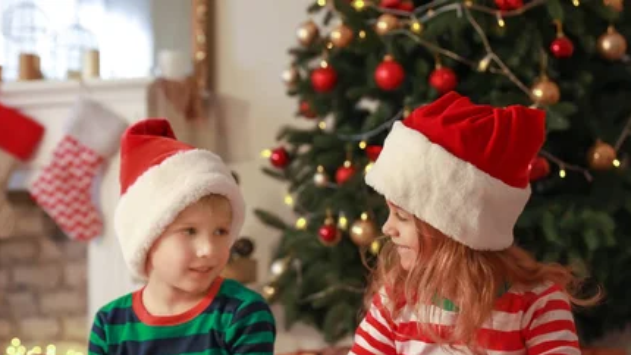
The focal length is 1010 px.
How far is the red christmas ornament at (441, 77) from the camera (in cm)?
259.6
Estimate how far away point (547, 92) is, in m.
2.504
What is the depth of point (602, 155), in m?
2.616
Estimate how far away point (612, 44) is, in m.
2.609
